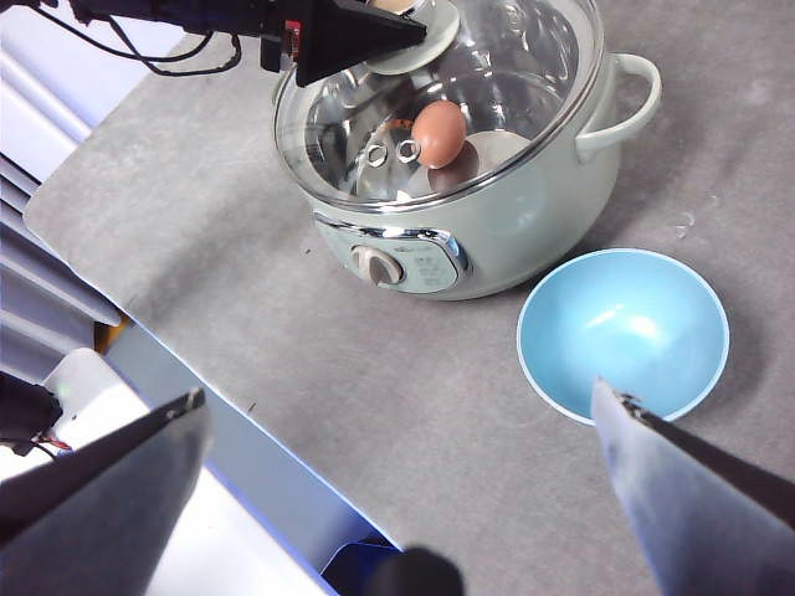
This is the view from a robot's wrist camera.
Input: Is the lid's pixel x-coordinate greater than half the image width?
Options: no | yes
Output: yes
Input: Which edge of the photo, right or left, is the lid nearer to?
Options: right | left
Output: right
